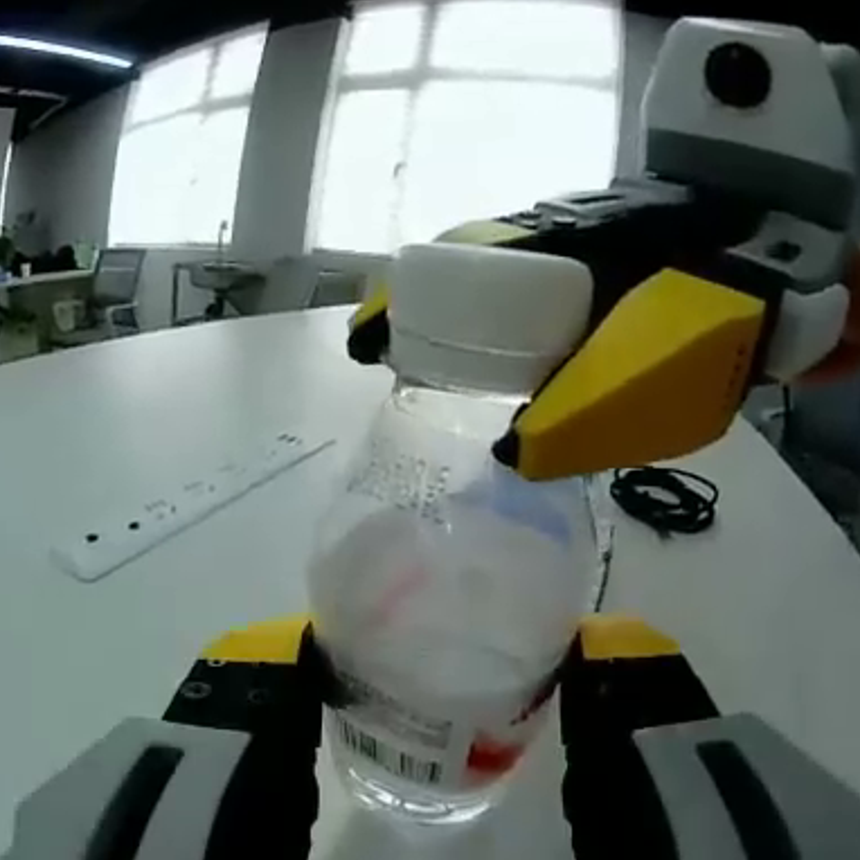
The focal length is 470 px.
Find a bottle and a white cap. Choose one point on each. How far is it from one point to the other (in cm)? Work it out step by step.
Bottle: pixel (451, 572), depth ≈ 7.2 cm
White cap: pixel (485, 318), depth ≈ 6.5 cm
Gap in the image plane ≈ 3.9 cm
Depth gap = 7.2 − 6.5 = 0.7 cm
Distance = √(gap in the image plane² + depth gap²) = √(3.9² + 0.7²) = 4.0 cm
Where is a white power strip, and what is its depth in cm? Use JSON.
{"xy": [109, 543], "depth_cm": 24.4}
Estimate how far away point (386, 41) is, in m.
2.29
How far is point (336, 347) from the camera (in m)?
0.89
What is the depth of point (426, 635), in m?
0.07
